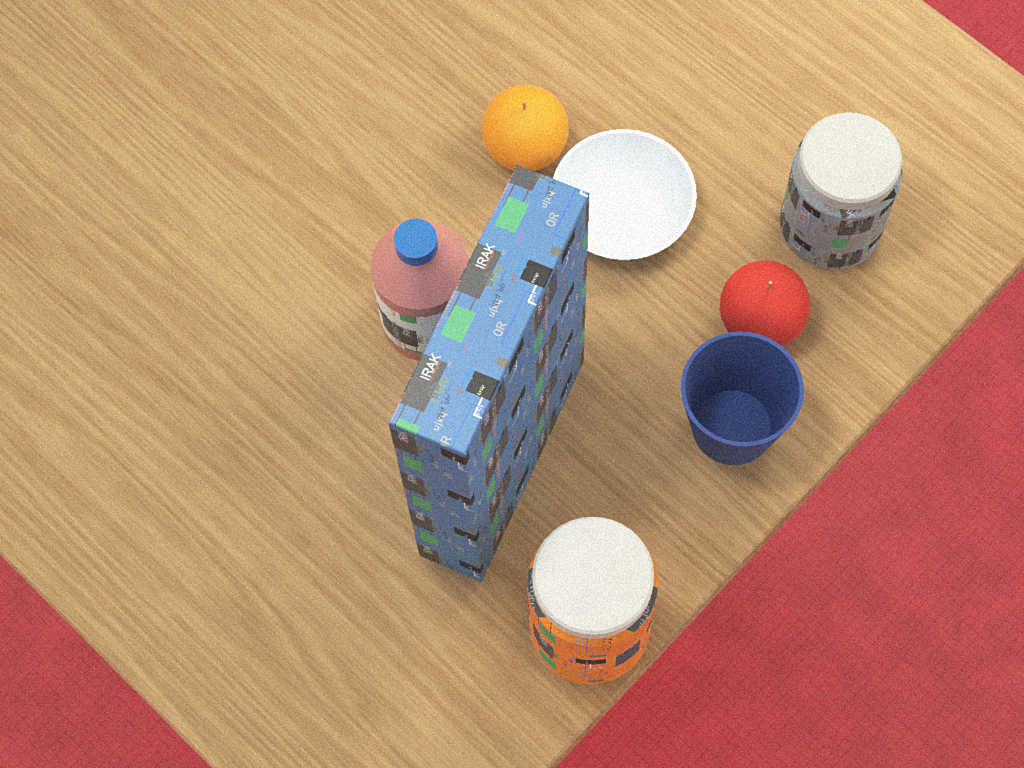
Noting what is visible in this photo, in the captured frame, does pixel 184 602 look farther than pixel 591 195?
No

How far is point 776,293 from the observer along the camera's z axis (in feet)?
4.582

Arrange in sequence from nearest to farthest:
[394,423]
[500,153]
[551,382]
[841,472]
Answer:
[394,423] → [551,382] → [500,153] → [841,472]

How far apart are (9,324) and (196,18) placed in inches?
11.63

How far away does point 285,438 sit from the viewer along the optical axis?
1.429m

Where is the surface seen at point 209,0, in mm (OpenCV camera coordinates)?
(-245, -311, 1567)

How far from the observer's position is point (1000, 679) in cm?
223.1

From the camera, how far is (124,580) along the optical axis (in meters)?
1.392

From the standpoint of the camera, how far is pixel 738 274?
141.4cm

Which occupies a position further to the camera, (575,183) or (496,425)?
(575,183)

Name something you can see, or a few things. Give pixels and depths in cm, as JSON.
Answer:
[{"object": "bowl", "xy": [631, 192], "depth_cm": 149.2}]

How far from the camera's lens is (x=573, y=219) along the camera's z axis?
3.868 ft

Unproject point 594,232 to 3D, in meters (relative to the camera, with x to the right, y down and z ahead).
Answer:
(0.063, -0.116, 1.480)

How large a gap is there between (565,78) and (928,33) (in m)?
0.292

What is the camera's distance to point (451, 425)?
1132 mm

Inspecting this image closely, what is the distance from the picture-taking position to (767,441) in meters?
1.337

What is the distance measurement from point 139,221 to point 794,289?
50.5 centimetres

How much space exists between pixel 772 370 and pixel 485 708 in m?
0.315
